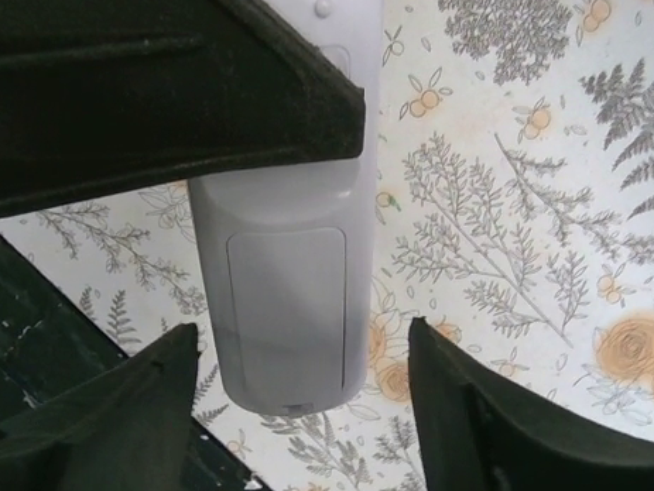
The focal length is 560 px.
<question>How far is pixel 367,40 from where the picture was taken?
(a) 5.1 centimetres
(b) 2.5 centimetres
(c) 10.5 centimetres</question>
<answer>c</answer>
<question>How far back from the lens is pixel 221,294?
(a) 19.2 centimetres
(b) 13.7 centimetres
(c) 38.2 centimetres
(d) 27.1 centimetres</question>
<answer>b</answer>
<question>Measure pixel 221,294 to pixel 544,82, straight line.
(a) 23.5 centimetres
(b) 5.1 centimetres
(c) 10.9 centimetres
(d) 50.6 centimetres</question>
<answer>a</answer>
<question>How far into the scene is pixel 622,273, counting from the camera?
(a) 32.6 centimetres
(b) 147.2 centimetres
(c) 69.3 centimetres</question>
<answer>a</answer>
<question>Work out how far pixel 247,107 is from the camera's viewpoint.
(a) 10.0 centimetres
(b) 6.0 centimetres</question>
<answer>a</answer>
<question>depth of pixel 89,184
(a) 6.5 centimetres
(b) 4.5 centimetres
(c) 13.9 centimetres
(d) 9.5 centimetres</question>
<answer>d</answer>
